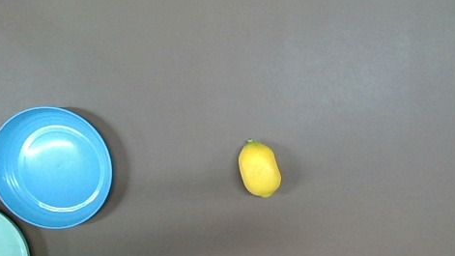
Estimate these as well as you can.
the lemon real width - 2 in
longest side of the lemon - 4 in
